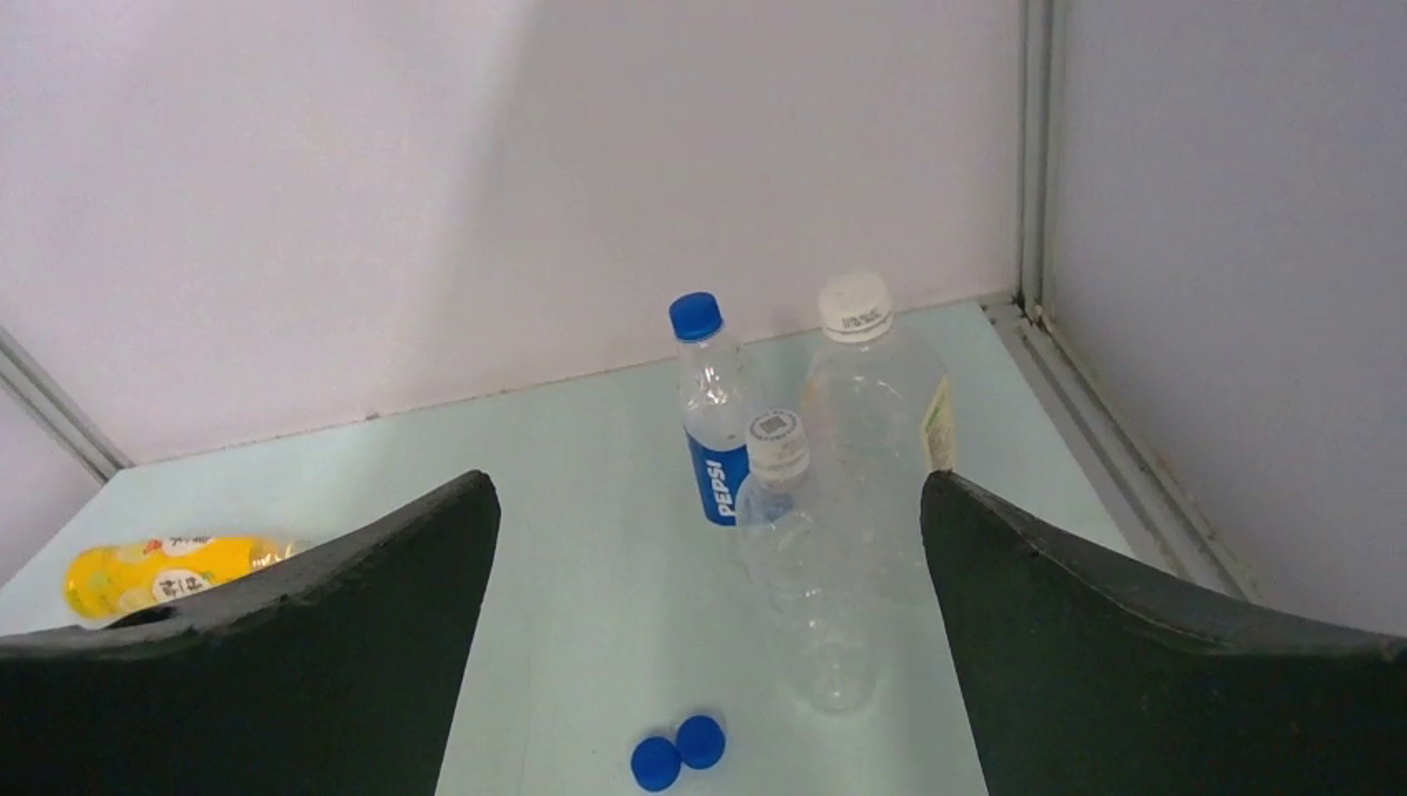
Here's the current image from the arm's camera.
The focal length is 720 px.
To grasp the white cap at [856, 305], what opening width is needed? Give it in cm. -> 3.8 cm
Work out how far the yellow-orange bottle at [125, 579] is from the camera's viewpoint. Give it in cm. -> The camera is 63.3 cm from the yellow-orange bottle at [125, 579].
